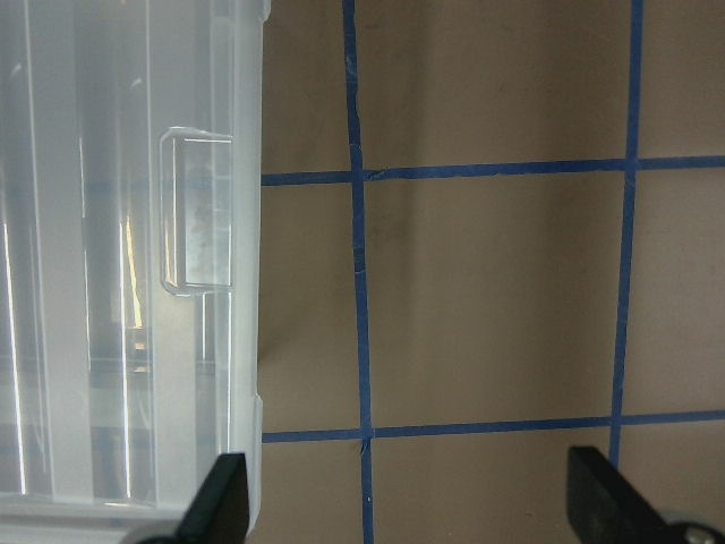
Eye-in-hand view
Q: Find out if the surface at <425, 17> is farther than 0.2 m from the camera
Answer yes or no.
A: Yes
